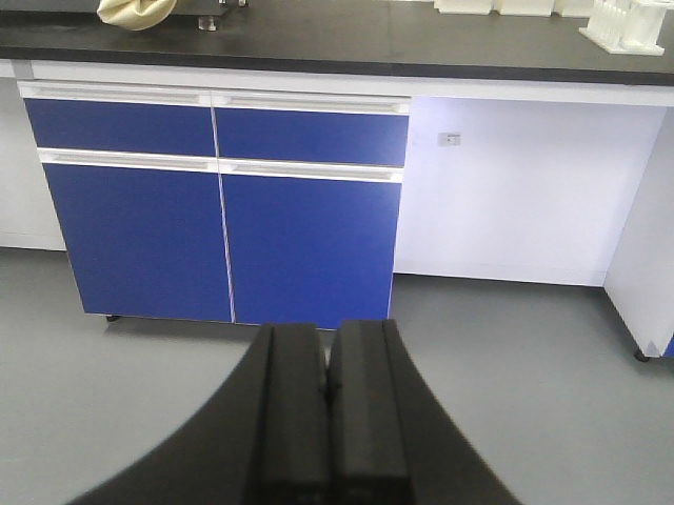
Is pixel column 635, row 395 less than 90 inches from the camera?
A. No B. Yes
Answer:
B
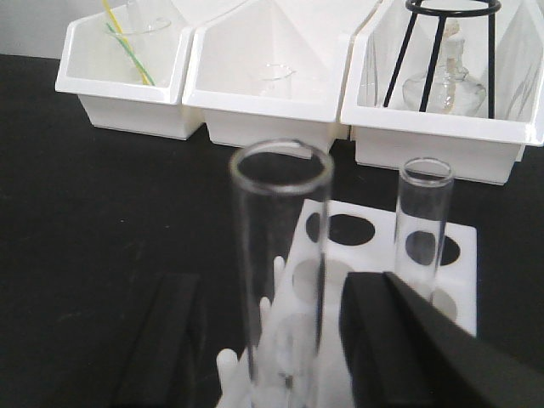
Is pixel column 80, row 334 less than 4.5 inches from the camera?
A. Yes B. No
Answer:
B
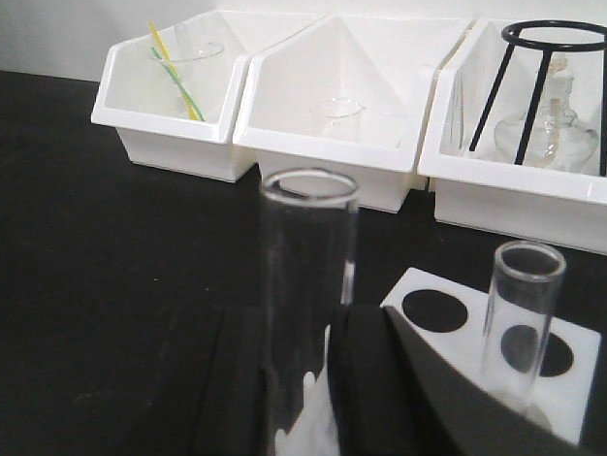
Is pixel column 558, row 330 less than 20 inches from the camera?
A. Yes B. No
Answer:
A
